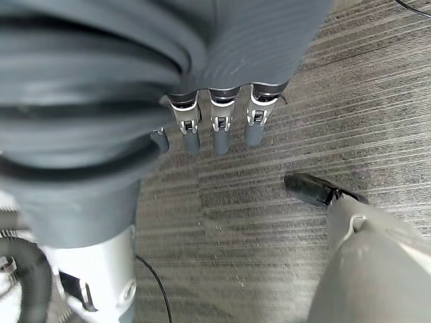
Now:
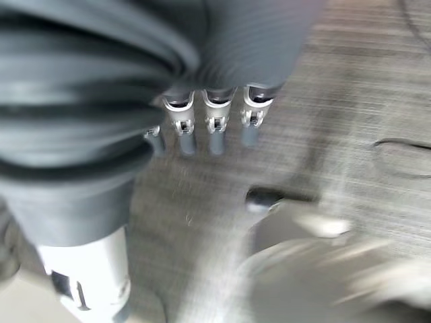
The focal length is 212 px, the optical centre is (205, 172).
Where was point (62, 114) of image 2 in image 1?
on the gripper
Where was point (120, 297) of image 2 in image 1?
on the gripper
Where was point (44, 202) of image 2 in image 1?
on the gripper
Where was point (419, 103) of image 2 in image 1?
out of view
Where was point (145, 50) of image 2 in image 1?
on the gripper
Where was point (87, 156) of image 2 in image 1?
on the gripper
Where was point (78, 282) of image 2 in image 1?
on the gripper
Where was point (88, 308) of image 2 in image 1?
on the gripper
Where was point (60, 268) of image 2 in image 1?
on the gripper
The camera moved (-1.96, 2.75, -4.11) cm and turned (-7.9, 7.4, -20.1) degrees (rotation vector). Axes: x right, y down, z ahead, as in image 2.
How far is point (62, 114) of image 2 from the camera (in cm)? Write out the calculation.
In image 1: it moves with the camera, so can't triangulate
Depth by eye ≈ 4.3 cm
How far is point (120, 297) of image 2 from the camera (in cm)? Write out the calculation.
In image 1: it moves with the camera, so can't triangulate
Depth by eye ≈ 8.5 cm
